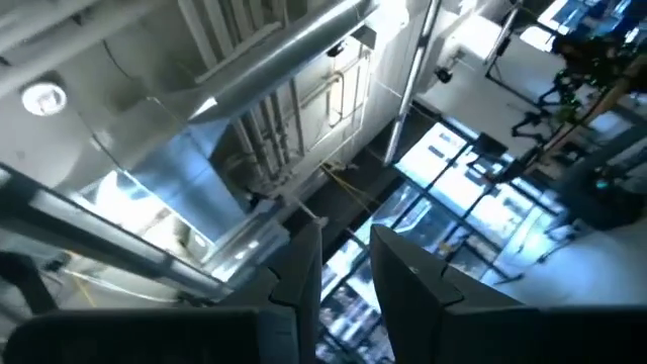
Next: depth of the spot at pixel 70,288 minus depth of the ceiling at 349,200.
Approx. -1.98 metres.
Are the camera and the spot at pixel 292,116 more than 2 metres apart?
Yep.
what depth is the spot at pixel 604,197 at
Approx. 2.75 metres.
